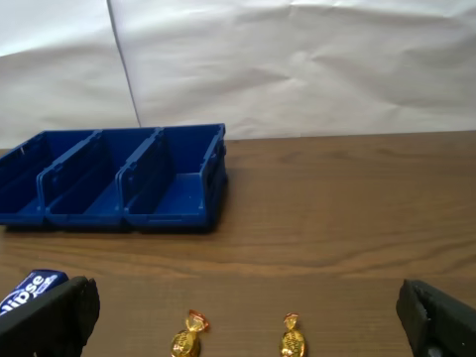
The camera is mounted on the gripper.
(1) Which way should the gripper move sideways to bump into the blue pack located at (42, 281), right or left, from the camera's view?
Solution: Left
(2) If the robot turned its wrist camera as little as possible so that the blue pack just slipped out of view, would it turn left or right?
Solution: Right
